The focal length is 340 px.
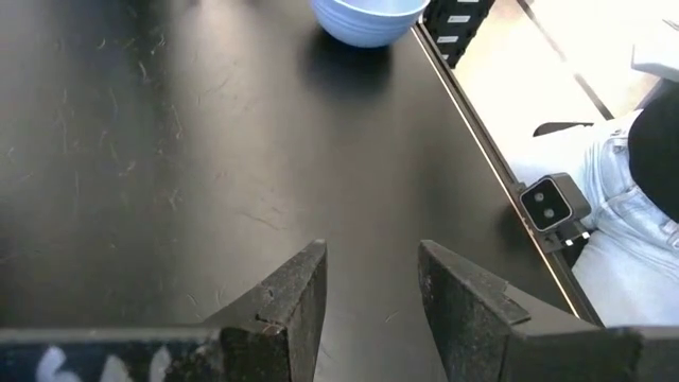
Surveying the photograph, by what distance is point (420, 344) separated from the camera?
0.27m

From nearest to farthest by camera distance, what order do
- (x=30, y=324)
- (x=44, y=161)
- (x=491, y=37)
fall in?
1. (x=30, y=324)
2. (x=44, y=161)
3. (x=491, y=37)

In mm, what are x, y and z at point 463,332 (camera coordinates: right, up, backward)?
(26, -30, -75)

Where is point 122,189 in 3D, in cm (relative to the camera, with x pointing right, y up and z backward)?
(-18.2, 0.4, -28.3)

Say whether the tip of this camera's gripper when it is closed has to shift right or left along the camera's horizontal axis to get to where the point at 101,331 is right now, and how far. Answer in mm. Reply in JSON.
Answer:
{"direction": "left", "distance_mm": 35}

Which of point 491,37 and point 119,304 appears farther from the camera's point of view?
point 491,37

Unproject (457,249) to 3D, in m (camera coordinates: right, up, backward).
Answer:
(0.109, -0.052, -0.323)

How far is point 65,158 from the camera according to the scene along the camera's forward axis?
0.933 ft

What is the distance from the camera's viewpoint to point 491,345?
0.06 metres

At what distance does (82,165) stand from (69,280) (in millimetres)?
99

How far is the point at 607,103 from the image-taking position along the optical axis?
6.014 feet

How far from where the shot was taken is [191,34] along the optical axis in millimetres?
382

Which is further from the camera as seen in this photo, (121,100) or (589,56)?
(589,56)

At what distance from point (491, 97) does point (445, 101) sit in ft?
4.77

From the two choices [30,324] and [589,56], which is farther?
[589,56]

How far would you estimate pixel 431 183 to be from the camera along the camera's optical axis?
0.35m

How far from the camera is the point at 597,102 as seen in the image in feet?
6.04

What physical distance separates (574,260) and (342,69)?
1.915 ft

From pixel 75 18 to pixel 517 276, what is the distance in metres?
0.52

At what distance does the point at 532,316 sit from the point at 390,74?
1.310 feet

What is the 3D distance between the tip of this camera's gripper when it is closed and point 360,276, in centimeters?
18.8

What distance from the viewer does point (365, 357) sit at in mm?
261

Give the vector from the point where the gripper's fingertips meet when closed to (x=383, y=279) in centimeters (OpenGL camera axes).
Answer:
(2.5, -5.3, -18.4)

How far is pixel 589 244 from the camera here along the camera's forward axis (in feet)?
2.16

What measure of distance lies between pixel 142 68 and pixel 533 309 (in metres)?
0.40

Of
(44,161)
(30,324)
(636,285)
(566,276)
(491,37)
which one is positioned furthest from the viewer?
(491,37)

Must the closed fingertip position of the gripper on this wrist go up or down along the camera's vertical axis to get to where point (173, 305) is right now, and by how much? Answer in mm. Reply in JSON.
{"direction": "down", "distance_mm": 62}
